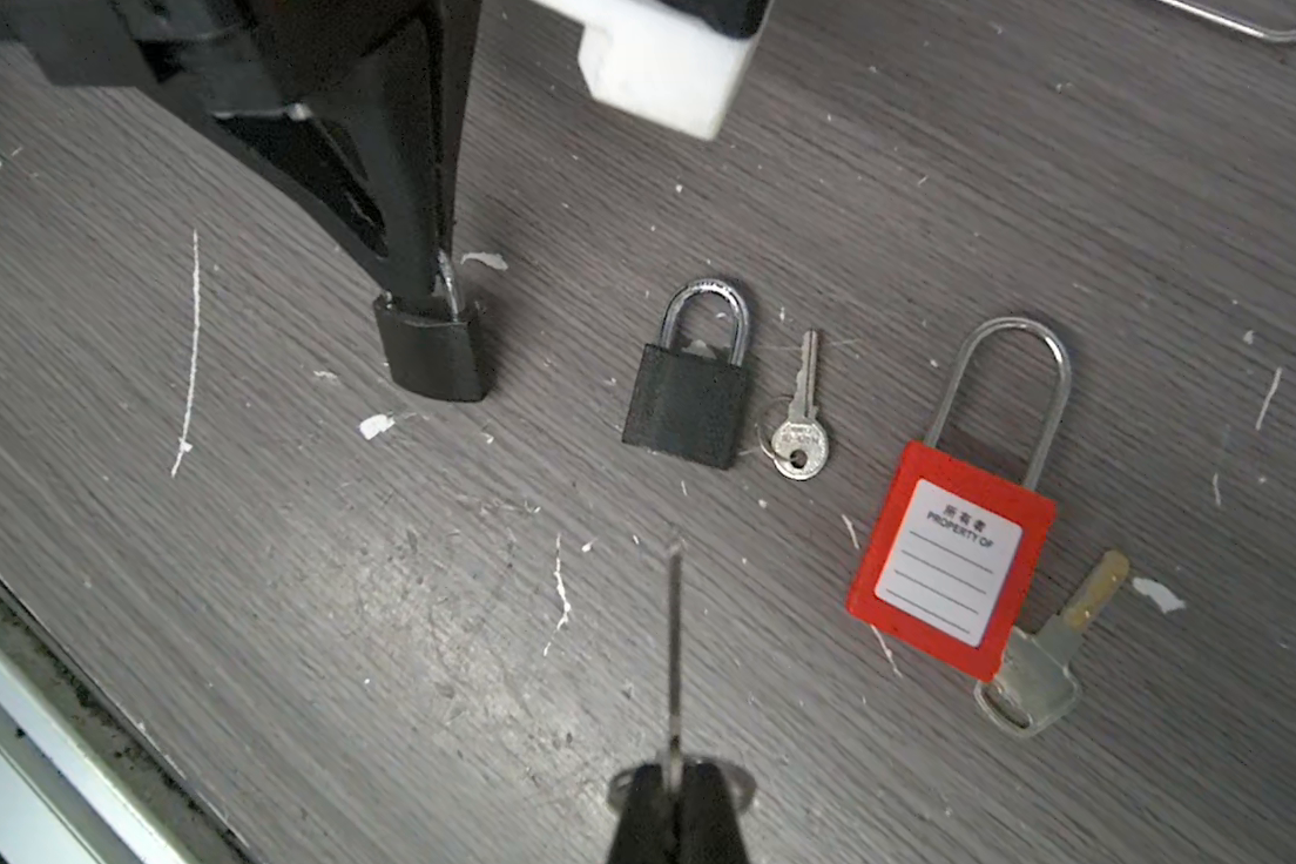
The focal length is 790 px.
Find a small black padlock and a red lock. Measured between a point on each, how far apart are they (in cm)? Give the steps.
Small black padlock: at (692, 390), depth ≈ 22.5 cm
Red lock: at (957, 537), depth ≈ 19.9 cm
Difference across the image ≈ 7.4 cm
Depth difference = 22.5 − 19.9 = 2.6 cm
Straight-line distance = √(difference across the image² + depth difference²) = √(7.4² + 2.6²) = 7.8 cm
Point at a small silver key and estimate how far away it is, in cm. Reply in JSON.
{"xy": [801, 439], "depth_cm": 22.7}
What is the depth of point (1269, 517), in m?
0.205
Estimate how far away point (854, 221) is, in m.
0.237
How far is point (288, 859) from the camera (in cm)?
23.6
